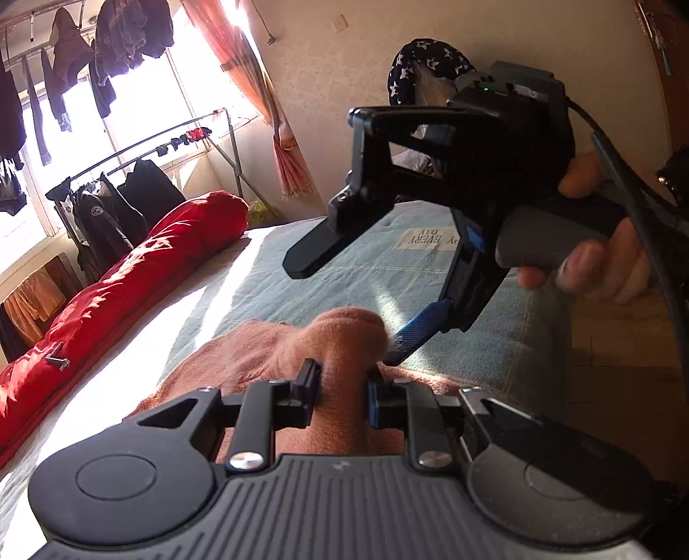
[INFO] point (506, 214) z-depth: 5.6 inches.
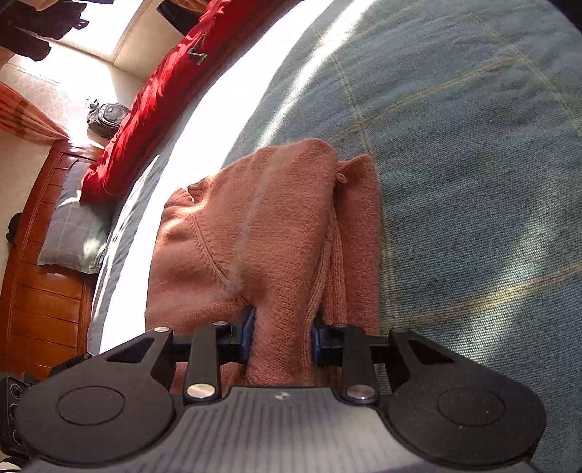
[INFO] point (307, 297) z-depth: 5.0 inches.
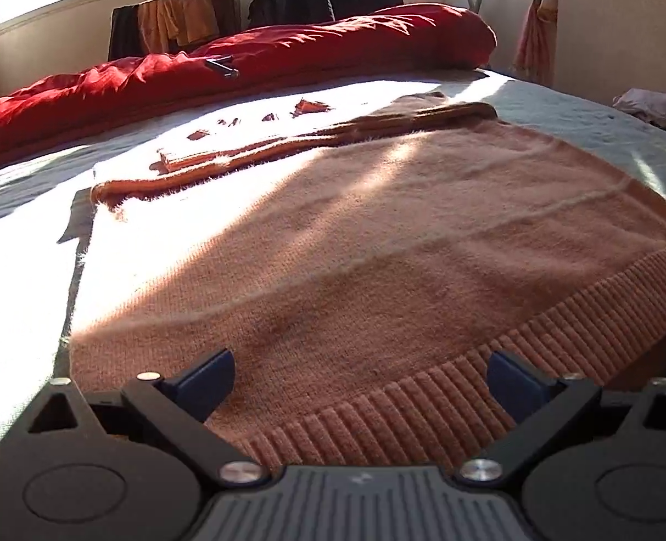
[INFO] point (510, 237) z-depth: 9.7 inches.
